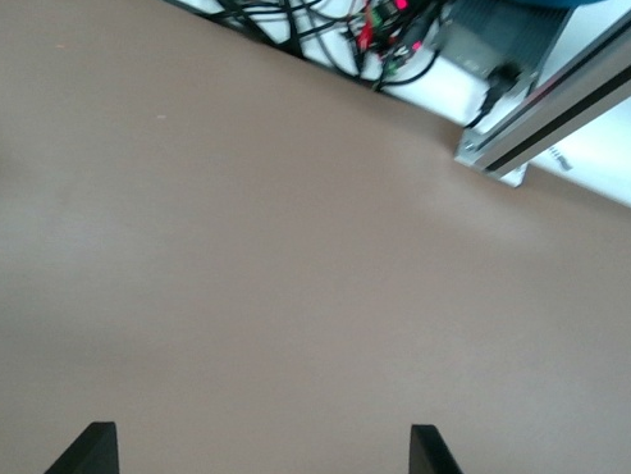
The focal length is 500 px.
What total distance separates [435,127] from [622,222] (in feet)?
0.807

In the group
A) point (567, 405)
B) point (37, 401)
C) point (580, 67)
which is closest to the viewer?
point (580, 67)

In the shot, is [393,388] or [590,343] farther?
[590,343]

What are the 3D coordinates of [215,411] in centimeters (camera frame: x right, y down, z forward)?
(-10.2, 17.8, 49.1)

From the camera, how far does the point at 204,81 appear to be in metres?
0.559

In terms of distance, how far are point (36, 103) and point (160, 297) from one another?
25.2 cm

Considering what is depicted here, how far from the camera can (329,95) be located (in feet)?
1.888

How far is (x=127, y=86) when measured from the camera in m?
0.546

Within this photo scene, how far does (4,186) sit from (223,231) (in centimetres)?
23.3

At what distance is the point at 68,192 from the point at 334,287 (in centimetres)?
29.9

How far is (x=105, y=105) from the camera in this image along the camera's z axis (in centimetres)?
53.9

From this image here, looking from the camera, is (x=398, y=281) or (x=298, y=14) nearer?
(x=398, y=281)

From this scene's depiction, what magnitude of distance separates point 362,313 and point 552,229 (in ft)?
0.797

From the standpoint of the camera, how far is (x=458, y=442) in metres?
0.518

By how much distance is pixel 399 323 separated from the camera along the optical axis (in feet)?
1.755

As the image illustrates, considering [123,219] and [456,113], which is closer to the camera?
[123,219]

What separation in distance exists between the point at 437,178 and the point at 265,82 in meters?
0.222

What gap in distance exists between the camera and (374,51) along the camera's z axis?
56.5 cm

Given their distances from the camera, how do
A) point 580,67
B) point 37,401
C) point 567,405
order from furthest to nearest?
point 567,405
point 37,401
point 580,67

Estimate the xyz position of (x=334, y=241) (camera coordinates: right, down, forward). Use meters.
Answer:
(0.020, 0.005, 0.543)

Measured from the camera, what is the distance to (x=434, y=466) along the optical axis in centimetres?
12.0

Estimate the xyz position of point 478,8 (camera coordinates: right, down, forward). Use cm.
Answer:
(16.9, -23.7, 53.4)

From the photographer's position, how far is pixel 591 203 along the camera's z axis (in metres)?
0.592
